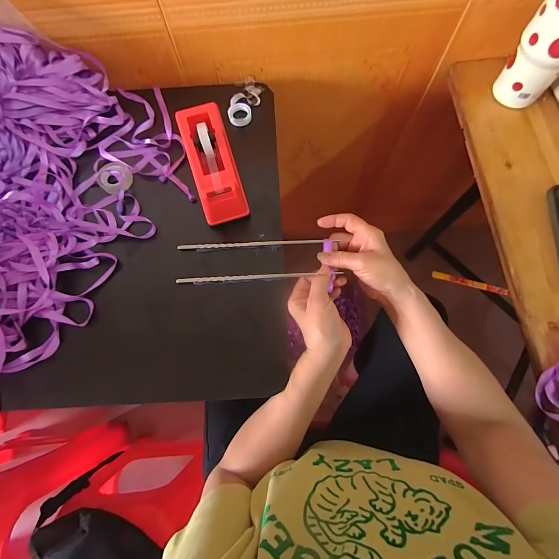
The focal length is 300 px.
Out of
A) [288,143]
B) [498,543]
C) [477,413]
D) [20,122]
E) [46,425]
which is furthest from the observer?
[46,425]

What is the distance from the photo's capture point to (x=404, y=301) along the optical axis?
1.279 ft

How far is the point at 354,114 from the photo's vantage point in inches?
25.83

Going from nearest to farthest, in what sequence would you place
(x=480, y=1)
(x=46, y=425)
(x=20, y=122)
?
1. (x=20, y=122)
2. (x=480, y=1)
3. (x=46, y=425)

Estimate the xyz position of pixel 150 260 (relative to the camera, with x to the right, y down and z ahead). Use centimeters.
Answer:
(-18.0, -2.7, 42.8)

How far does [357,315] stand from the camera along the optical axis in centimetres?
107.0

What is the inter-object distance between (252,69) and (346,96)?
195 mm

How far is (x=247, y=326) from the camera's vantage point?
397mm

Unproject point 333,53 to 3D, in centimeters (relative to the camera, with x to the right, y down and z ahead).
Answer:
(9.2, -38.7, 52.2)

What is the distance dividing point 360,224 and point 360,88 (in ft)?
1.15

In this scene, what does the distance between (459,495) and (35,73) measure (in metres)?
0.76

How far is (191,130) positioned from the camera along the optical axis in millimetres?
408

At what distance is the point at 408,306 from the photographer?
389mm

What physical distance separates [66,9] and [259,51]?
0.28 meters

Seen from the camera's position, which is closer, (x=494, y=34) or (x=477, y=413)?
(x=477, y=413)

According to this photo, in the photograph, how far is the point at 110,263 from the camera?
422 mm

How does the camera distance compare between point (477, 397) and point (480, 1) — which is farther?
point (480, 1)

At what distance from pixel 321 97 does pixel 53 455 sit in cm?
112.3

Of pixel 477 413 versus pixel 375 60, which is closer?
pixel 477 413

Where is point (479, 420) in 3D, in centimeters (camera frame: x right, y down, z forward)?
(22.9, 16.2, 35.0)

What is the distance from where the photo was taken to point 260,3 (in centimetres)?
44.3

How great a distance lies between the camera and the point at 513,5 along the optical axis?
0.48 metres

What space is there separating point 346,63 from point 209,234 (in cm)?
39.6
